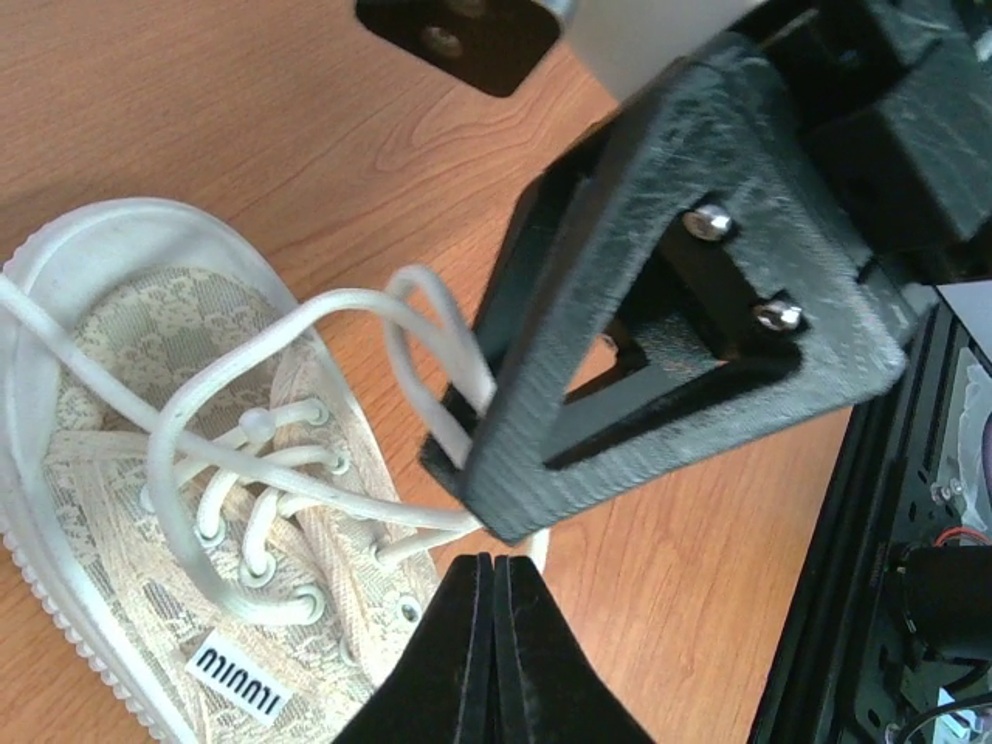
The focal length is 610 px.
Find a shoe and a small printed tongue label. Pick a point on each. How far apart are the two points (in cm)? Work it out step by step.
Shoe: at (242, 580), depth: about 14.8 cm
Small printed tongue label: at (219, 662), depth: about 14.2 cm
Gap in the image plane: about 1.8 cm
Depth gap = 14.8 - 14.2 = 0.6 cm
Total distance = sqrt(gap in the image plane^2 + depth gap^2) = sqrt(1.8^2 + 0.6^2) = 1.9 cm
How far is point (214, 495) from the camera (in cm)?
15.1
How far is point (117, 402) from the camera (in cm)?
14.9
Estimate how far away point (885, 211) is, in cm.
9.9
